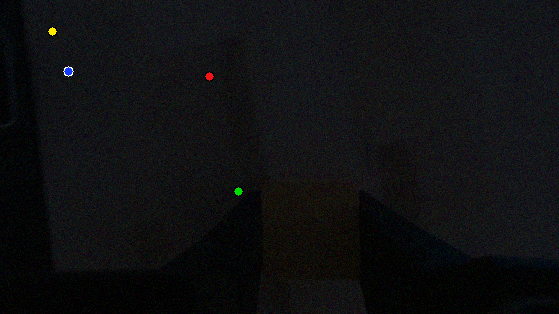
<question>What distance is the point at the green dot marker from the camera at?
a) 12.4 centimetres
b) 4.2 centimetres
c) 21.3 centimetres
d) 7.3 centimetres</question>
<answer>a</answer>
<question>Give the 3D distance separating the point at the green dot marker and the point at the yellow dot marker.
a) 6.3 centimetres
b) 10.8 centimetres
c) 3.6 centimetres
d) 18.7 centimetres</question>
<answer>b</answer>
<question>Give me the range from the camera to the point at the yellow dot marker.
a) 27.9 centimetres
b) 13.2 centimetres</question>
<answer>b</answer>
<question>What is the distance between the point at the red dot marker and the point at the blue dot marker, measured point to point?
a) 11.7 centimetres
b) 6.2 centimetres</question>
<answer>b</answer>
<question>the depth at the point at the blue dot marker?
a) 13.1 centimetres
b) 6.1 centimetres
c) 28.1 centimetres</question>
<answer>a</answer>
